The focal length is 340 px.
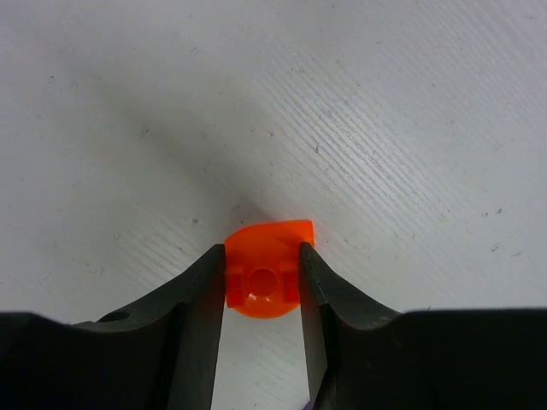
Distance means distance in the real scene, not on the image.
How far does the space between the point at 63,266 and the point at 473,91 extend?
0.203 metres

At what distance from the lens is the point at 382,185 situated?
156 millimetres

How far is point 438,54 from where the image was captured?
144 millimetres

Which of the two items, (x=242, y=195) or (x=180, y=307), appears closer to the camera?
(x=180, y=307)

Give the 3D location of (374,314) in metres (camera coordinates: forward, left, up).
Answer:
(0.071, -0.021, -0.023)

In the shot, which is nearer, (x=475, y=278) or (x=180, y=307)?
(x=180, y=307)

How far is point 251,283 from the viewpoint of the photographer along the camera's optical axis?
14.6 centimetres

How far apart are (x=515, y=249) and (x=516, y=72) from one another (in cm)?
8.4

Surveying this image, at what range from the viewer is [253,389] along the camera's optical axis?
176 millimetres

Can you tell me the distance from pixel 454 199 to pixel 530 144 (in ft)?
0.139

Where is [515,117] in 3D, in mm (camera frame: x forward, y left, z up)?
(152, -109, 41)

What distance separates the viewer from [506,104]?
150mm

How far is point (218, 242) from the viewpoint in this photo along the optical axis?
0.157 metres

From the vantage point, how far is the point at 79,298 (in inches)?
6.30

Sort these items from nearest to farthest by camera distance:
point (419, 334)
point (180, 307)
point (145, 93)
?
point (419, 334), point (180, 307), point (145, 93)

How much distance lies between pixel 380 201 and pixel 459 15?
85 mm

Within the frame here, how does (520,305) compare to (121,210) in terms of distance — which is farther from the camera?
(520,305)

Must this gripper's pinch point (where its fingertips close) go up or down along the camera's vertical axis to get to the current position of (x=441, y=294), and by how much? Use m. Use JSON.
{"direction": "down", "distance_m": 0.025}

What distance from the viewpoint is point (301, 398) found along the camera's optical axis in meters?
0.179

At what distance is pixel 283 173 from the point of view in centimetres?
15.2

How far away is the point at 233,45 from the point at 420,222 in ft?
0.380

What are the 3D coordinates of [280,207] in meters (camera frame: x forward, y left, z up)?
(0.155, -0.002, 0.000)

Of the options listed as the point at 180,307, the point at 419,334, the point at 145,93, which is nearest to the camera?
the point at 419,334

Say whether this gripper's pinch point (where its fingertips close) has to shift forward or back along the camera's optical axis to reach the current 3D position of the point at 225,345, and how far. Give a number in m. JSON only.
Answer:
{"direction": "forward", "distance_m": 0.020}

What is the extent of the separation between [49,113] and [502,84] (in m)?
0.196

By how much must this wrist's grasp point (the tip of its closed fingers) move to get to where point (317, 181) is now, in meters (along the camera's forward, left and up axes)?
(0.005, -0.024, 0.031)

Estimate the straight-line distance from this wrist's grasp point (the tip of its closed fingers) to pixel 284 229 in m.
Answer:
0.014
